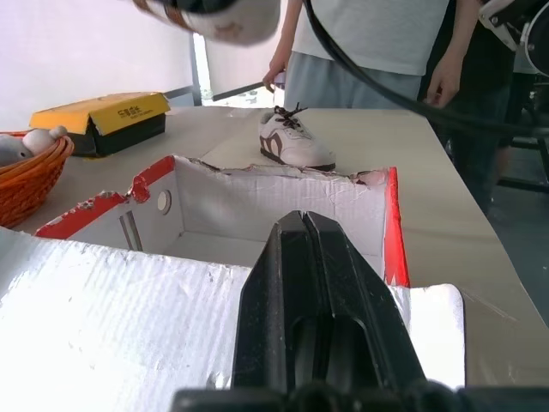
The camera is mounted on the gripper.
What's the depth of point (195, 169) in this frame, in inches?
Measured from the camera, point (195, 169) is 11.3 in away.

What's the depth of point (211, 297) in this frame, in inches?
Measured from the camera, point (211, 297) is 5.1 in away.

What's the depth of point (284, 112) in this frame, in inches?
Measured from the camera, point (284, 112) is 19.5 in away.

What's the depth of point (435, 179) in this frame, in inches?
Measured from the camera, point (435, 179) is 16.5 in away.

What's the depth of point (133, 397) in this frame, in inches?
Measured from the camera, point (133, 397) is 4.4 in away.

